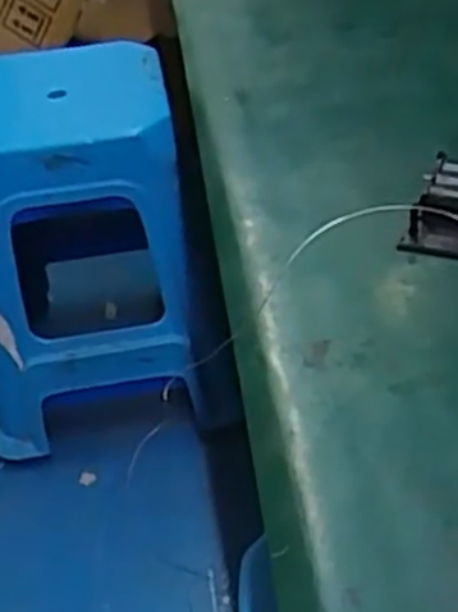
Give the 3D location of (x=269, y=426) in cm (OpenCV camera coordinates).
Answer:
(1.9, 5.6, 41.7)

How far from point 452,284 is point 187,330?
859 mm

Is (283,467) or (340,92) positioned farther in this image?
(340,92)

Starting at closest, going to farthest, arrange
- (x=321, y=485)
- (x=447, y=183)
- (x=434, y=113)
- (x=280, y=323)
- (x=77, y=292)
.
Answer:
(x=321, y=485) → (x=280, y=323) → (x=447, y=183) → (x=434, y=113) → (x=77, y=292)

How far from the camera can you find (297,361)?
44.4 cm

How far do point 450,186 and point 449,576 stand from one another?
0.257 metres

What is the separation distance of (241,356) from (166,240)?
82.7 cm

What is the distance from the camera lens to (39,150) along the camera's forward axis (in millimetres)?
1170

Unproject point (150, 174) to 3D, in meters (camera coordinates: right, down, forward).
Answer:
(-0.101, -0.168, 1.216)

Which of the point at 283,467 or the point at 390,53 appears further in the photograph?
the point at 390,53

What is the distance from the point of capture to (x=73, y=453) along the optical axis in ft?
4.569

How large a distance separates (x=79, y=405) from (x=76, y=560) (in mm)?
231

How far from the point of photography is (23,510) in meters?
1.383

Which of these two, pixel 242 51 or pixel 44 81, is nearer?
pixel 242 51

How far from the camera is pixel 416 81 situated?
66.6 centimetres

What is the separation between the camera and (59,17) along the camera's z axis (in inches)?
71.43

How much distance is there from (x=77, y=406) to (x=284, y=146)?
857 mm

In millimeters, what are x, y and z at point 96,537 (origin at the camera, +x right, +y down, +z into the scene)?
(-194, 339, 1326)

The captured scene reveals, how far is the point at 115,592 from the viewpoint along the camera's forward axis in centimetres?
122.9

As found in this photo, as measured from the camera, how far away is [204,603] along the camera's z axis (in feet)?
3.915

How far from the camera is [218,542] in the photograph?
1300 mm

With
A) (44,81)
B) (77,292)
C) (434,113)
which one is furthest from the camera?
(77,292)

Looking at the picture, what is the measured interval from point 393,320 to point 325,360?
46 millimetres
